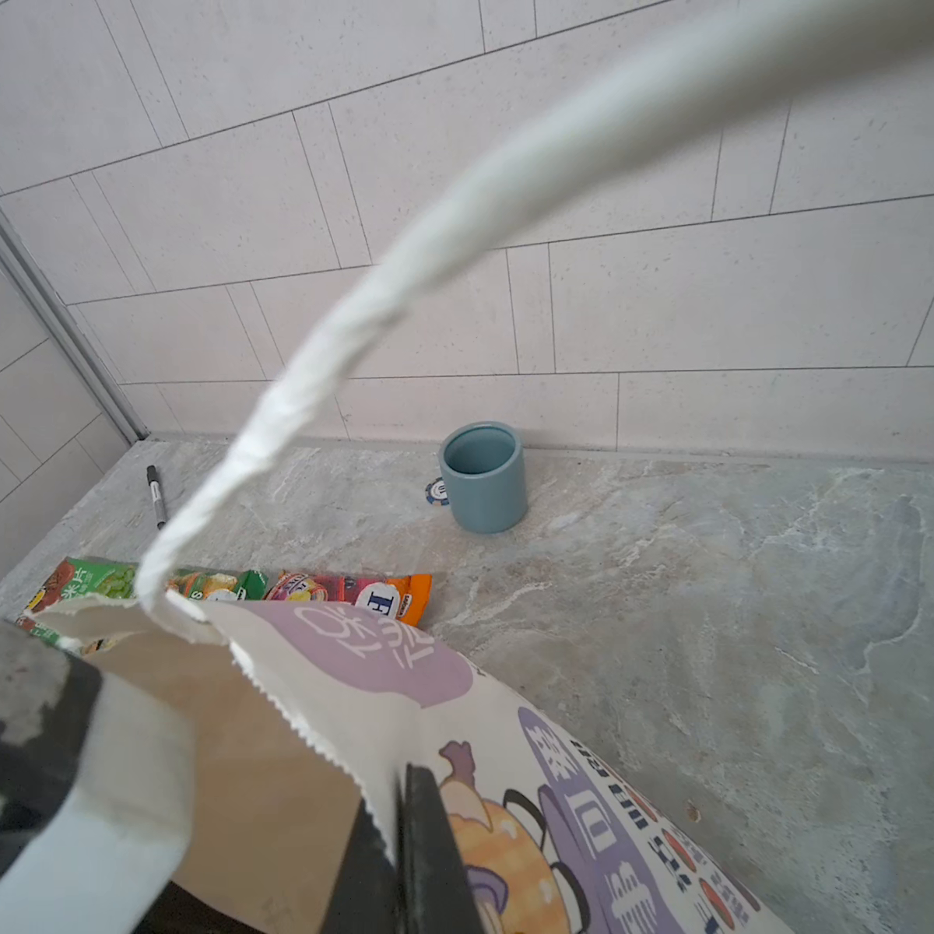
Please say which way the paper bag at pixel (300, 725) must be moved horizontally for it to be centred in this photo.
[A] right
[B] left
Answer: A
To put the grey-blue cup at the paper bag at pixel (300, 725), which way in the frame must it move? Choose up or down.
[A] down
[B] up
Answer: A
relative to the camera, is the grey-blue cup farther or closer than the paper bag at pixel (300, 725)?
[A] closer
[B] farther
Answer: B
To place the paper bag at pixel (300, 725) at the grey-blue cup, which direction across the image would it travel, left or right?
[A] right
[B] left
Answer: A
Is the grey-blue cup less broad than 3.5 cm?
[A] Yes
[B] No
Answer: B
